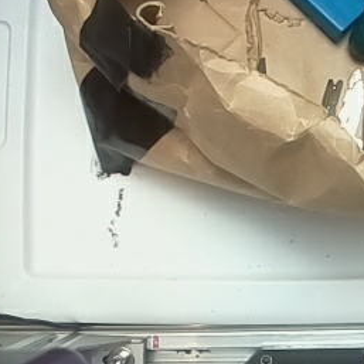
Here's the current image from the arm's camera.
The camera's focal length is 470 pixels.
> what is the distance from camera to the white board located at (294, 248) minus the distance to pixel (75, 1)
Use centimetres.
6.7
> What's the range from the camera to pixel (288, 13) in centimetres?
27.7
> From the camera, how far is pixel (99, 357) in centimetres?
27.6
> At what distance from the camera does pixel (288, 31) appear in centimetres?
27.6
